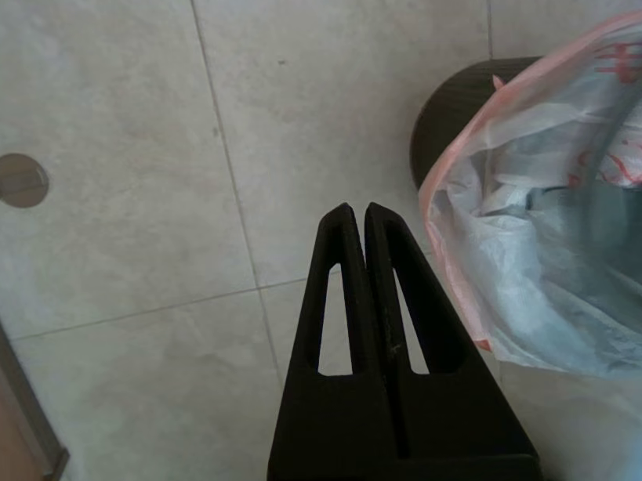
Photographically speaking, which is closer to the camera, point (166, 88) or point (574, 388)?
point (166, 88)

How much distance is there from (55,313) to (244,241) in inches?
9.49

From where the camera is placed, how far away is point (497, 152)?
0.31 metres

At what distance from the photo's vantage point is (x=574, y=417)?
765 millimetres

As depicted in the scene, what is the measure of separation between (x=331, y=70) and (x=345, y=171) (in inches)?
4.40

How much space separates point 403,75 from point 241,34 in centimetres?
17.8

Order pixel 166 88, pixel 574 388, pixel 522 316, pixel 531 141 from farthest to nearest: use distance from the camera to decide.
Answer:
pixel 574 388, pixel 166 88, pixel 522 316, pixel 531 141

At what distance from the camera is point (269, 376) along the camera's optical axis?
2.184 ft

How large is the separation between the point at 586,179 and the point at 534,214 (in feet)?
0.12

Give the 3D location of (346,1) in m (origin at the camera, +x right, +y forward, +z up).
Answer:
(0.027, 0.518, 0.245)

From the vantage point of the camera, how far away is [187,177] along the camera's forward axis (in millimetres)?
559

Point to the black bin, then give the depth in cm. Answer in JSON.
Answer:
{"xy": [451, 111], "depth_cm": 50.9}

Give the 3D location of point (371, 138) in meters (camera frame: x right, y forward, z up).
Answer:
(0.058, 0.572, 0.116)

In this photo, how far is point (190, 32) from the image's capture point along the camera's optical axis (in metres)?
0.51

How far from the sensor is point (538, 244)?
339 mm

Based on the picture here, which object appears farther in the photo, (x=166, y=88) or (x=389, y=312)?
(x=166, y=88)

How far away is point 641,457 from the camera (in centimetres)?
81.8

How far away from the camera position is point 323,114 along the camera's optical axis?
555 mm
